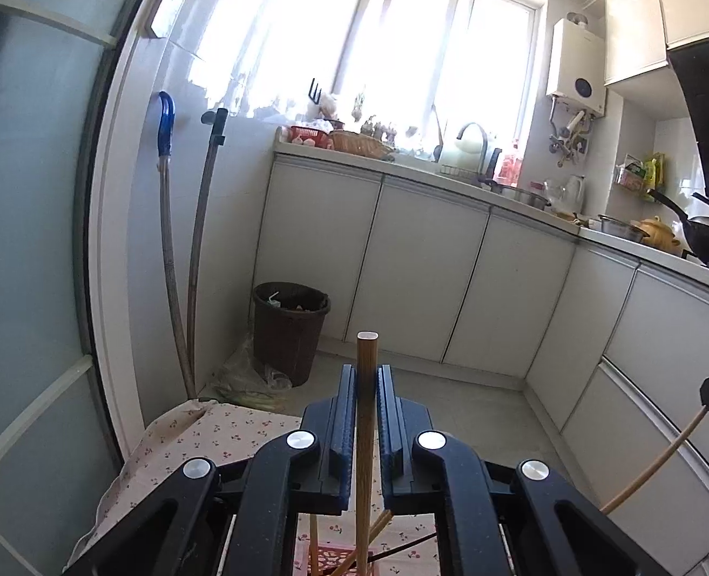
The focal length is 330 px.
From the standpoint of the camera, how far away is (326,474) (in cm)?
6.7

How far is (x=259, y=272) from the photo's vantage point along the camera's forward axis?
49.16 inches

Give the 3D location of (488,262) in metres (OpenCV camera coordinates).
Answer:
(0.493, -0.097, 1.159)

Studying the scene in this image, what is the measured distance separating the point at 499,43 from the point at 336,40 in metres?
0.96

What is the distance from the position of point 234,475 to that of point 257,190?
1119 mm

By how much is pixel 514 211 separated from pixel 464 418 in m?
0.78

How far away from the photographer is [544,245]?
112.0 cm

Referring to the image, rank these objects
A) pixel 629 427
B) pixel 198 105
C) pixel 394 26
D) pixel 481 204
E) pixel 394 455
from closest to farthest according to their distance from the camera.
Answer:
pixel 394 455
pixel 198 105
pixel 629 427
pixel 481 204
pixel 394 26

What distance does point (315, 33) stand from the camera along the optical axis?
41.12 inches

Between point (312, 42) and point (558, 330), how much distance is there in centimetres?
151.3

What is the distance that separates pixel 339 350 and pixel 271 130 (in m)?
0.87

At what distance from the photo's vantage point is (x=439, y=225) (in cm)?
114.0

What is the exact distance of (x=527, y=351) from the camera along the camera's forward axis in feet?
4.11

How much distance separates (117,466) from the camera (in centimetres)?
36.5

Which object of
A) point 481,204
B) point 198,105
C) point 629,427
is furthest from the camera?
point 481,204

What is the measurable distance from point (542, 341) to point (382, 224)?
0.83 m

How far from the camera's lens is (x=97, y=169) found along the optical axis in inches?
10.02

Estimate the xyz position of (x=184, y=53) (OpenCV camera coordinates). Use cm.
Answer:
(-31.6, -42.9, 43.7)

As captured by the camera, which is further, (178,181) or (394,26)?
(394,26)

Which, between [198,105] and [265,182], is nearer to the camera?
[198,105]

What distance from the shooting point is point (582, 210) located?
4.701ft

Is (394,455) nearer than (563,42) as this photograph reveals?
Yes

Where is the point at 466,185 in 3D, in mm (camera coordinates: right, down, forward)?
(389, -359, 1081)
